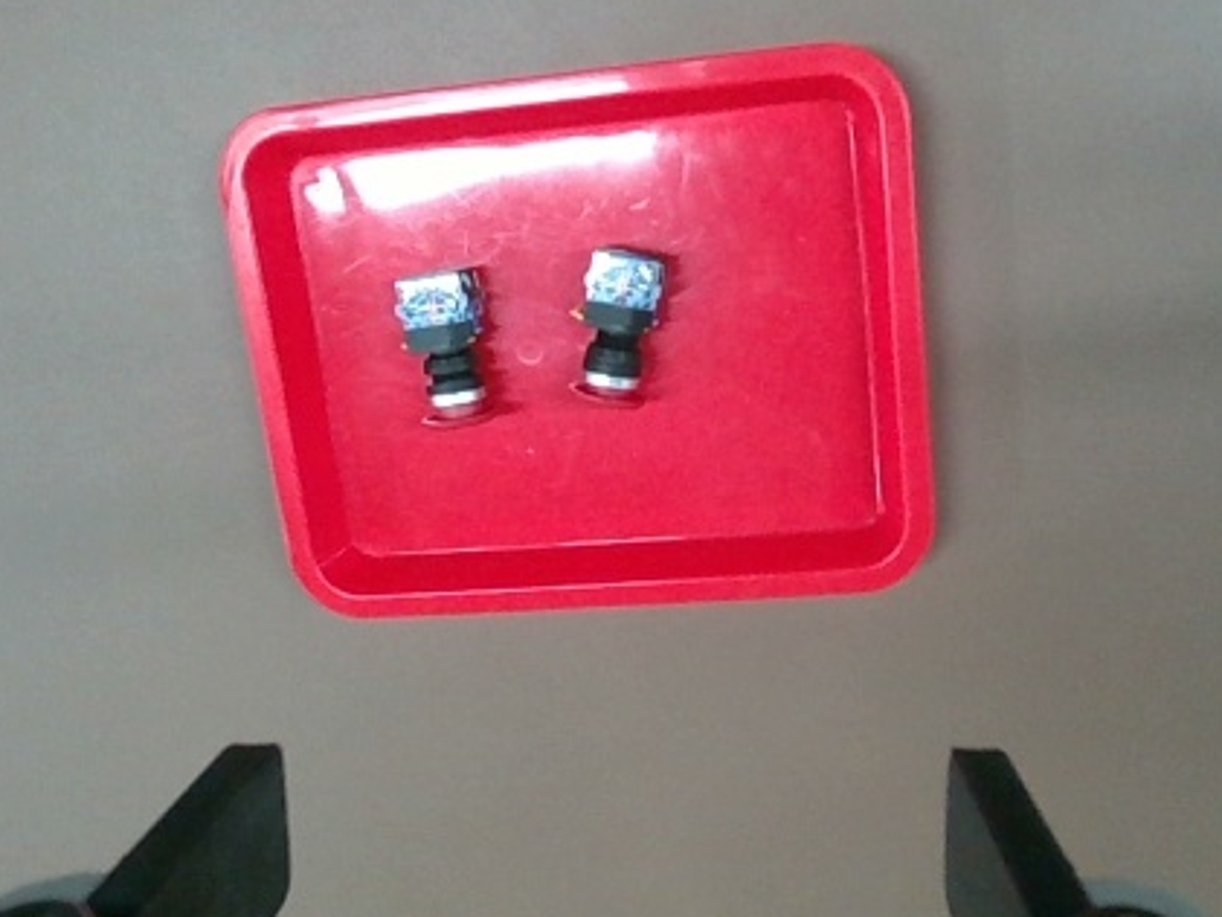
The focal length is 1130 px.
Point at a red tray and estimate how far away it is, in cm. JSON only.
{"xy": [767, 474], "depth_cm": 58.3}
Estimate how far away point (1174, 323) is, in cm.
54.7
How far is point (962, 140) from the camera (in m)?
0.538
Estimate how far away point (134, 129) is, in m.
0.576
